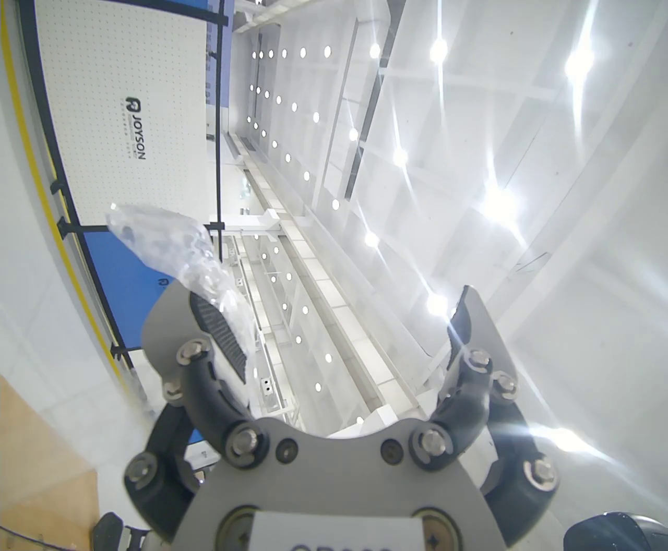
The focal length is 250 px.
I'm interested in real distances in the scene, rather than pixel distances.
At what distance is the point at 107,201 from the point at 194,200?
616mm

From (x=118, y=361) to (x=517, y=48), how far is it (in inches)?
259.39

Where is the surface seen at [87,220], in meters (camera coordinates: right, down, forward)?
(-1.991, -0.428, 1.840)

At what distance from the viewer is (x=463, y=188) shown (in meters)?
4.093

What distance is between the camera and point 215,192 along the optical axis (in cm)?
217.7

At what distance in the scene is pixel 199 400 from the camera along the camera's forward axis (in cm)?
6.9

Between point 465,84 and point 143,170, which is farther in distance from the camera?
point 465,84

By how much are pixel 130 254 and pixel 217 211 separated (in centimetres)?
84.6

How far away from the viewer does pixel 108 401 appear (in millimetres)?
2357

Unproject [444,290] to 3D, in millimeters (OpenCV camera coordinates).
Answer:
(1879, 277, 4509)

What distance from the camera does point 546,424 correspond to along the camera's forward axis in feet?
9.941

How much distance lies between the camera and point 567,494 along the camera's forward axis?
2709 mm

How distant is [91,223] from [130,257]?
388 mm

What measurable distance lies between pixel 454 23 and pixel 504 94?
5.686ft

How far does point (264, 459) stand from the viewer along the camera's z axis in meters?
0.058

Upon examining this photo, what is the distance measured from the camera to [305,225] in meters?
7.619

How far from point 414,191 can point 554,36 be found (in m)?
2.865

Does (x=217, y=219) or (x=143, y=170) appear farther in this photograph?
(x=217, y=219)

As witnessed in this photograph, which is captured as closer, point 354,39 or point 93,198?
point 93,198

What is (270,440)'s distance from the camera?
0.062m

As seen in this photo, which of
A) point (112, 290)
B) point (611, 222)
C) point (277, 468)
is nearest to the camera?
point (277, 468)

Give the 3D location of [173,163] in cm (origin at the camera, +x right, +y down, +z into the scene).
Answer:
(-131.4, -87.6, 188.6)

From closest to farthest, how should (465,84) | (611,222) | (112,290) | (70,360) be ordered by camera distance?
1. (70,360)
2. (112,290)
3. (611,222)
4. (465,84)
